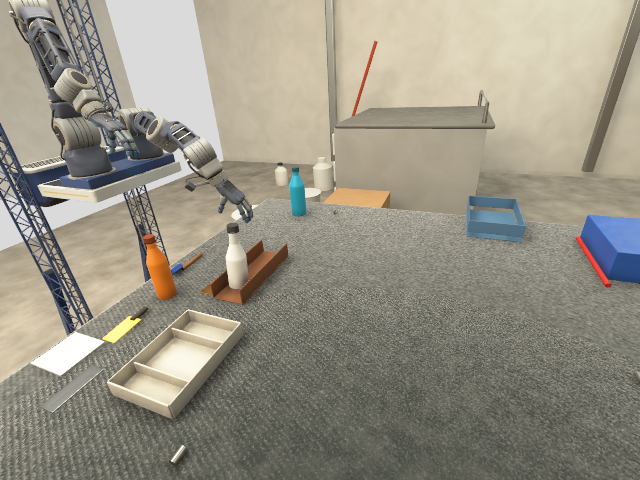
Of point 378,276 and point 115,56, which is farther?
point 115,56

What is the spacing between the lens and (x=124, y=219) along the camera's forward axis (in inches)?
155.18

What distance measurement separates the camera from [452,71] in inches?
173.71

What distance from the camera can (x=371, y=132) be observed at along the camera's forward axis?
9.328 ft

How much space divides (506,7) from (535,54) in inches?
26.11

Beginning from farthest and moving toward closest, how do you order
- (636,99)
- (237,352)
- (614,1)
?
(636,99), (614,1), (237,352)

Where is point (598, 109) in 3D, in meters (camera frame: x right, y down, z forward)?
(3.442, -1.613, 4.035)

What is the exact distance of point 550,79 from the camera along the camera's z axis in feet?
13.369

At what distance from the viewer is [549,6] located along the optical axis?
378.8cm

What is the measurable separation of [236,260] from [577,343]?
0.953 metres

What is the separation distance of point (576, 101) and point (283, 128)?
4165mm

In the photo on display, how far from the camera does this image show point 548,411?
2.167 ft

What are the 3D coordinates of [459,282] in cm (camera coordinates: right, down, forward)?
(45.5, 13.9, 106.5)

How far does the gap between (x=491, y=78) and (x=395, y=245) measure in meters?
4.157

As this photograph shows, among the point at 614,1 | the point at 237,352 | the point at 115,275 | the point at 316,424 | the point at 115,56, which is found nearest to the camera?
the point at 316,424

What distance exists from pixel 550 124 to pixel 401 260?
4.399 m

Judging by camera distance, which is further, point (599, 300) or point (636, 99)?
point (636, 99)

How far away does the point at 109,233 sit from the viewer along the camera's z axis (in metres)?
3.595

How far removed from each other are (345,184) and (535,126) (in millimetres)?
3043

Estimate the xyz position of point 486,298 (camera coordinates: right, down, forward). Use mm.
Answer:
(503, 177, 986)

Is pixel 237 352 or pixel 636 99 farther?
pixel 636 99

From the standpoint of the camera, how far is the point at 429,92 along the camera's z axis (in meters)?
4.622

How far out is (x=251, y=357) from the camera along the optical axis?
0.830 m
